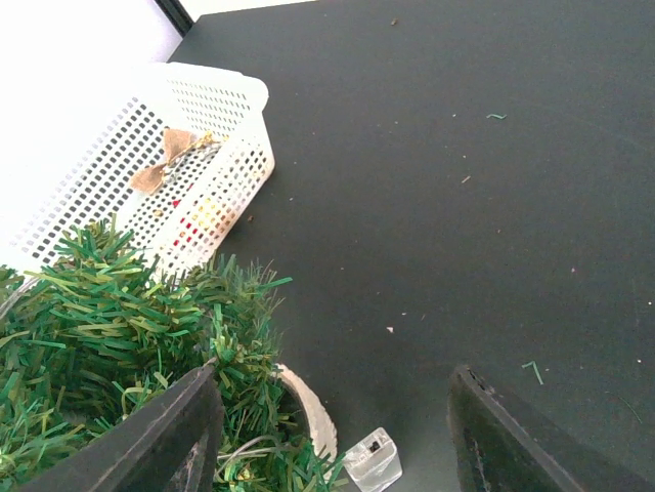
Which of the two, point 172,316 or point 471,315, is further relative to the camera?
point 471,315

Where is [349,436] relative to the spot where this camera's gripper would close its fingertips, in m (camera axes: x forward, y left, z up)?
(0.226, -0.018, -0.119)

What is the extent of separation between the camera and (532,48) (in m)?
0.43

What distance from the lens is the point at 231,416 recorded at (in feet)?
0.53

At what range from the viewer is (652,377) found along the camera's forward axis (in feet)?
0.87

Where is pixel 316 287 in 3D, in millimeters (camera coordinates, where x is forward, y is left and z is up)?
(398, 7, -40)

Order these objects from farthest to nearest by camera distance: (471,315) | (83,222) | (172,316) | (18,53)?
(18,53)
(83,222)
(471,315)
(172,316)

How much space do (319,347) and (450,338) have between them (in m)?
0.12

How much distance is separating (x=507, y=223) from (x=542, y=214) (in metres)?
0.03

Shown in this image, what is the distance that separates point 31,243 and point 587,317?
1.996ft

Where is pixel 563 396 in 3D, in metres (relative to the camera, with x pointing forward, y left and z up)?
(0.278, -0.169, -0.104)

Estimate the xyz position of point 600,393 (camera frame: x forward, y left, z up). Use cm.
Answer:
(27.1, -19.0, -10.0)

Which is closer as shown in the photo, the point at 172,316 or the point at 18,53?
the point at 172,316

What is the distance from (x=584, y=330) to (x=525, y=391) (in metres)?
0.06

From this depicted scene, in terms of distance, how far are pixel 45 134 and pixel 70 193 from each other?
0.24 metres

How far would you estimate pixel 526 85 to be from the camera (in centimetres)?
41.2

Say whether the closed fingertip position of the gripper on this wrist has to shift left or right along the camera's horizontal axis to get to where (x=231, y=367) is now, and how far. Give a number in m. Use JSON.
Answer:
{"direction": "left", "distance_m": 0.040}

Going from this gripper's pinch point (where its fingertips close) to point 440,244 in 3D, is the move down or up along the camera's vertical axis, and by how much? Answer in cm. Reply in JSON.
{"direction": "up", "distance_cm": 3.6}

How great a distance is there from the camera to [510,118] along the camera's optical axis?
1.318 feet

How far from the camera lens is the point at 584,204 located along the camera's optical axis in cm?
33.4

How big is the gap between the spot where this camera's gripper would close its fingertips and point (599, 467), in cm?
5.5

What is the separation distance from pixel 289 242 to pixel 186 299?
273mm

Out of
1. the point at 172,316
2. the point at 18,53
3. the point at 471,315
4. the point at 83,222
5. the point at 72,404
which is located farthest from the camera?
the point at 18,53

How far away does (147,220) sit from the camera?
54.4 centimetres

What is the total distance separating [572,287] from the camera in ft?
1.01

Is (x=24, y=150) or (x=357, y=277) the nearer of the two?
(x=357, y=277)

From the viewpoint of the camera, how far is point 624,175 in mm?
332
